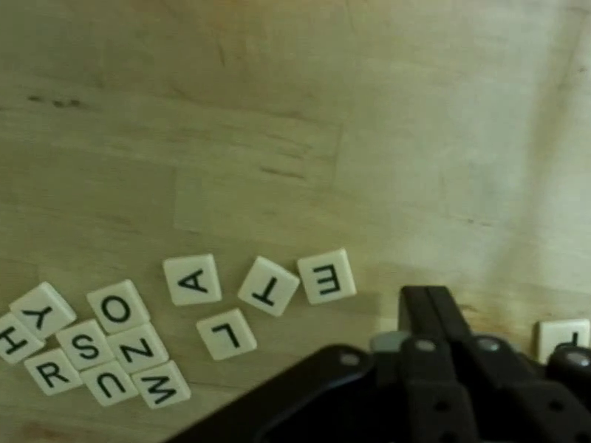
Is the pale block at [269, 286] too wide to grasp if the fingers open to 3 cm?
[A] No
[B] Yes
A
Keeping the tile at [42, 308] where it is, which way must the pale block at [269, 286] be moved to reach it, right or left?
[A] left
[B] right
A
